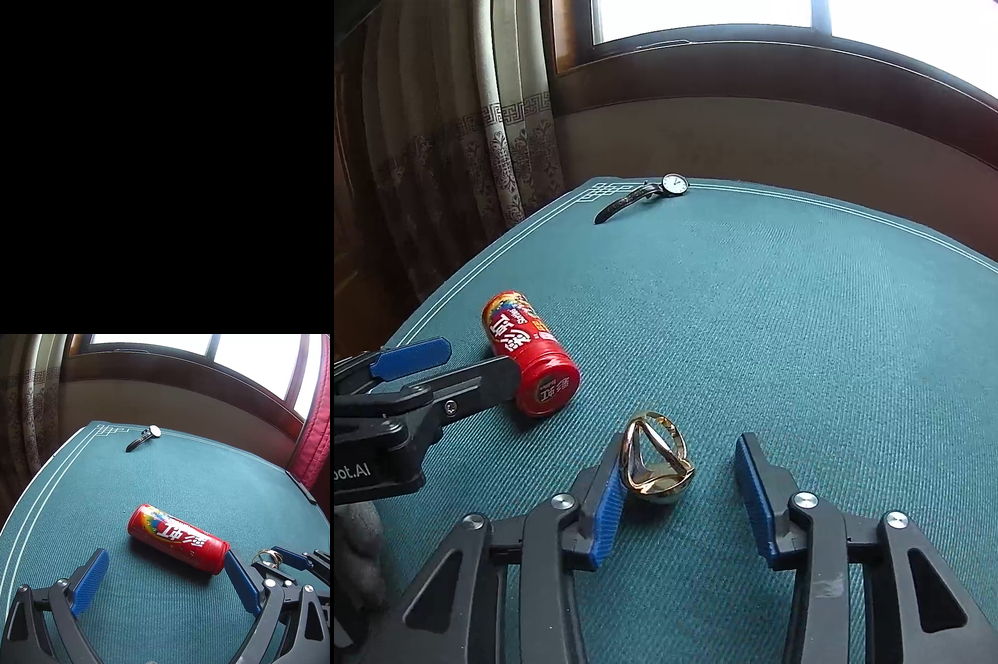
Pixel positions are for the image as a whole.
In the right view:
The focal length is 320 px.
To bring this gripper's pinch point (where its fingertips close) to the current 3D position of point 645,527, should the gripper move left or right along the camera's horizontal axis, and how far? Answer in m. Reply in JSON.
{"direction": "left", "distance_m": 0.018}

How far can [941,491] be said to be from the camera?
8.8 cm

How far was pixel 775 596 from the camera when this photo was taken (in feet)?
0.254

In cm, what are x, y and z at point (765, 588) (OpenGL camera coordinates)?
(3.4, -9.1, -8.0)

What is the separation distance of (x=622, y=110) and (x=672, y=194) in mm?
351

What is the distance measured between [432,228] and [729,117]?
2.422ft

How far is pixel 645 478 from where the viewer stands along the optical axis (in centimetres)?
10.2

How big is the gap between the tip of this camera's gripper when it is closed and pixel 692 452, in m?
0.003

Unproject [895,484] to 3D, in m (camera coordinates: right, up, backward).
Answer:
(0.099, -0.065, -0.098)

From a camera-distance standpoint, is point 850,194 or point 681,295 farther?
point 850,194

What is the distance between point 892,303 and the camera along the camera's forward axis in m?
0.180

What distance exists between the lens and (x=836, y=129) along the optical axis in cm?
38.0

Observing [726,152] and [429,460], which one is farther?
[726,152]

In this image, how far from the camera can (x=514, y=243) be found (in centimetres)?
31.5

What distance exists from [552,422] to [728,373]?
9.1 cm

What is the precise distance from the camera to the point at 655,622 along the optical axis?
0.249ft

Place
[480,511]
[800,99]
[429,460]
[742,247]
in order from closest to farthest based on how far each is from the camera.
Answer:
1. [480,511]
2. [429,460]
3. [742,247]
4. [800,99]

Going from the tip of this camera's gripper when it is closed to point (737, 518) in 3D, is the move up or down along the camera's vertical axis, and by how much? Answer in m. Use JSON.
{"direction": "down", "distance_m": 0.023}

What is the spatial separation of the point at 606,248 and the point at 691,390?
167 mm

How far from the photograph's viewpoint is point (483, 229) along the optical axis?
2.177 ft

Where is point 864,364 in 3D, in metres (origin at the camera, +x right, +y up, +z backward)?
(0.107, -0.016, -0.147)

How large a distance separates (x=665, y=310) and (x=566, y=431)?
0.094 m

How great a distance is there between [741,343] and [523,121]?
2.299ft

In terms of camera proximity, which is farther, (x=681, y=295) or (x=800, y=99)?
(x=800, y=99)

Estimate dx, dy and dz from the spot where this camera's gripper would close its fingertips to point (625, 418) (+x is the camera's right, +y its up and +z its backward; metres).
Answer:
(-0.028, 0.007, -0.016)

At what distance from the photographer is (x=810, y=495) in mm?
71

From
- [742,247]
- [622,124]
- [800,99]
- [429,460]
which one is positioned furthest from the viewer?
[622,124]
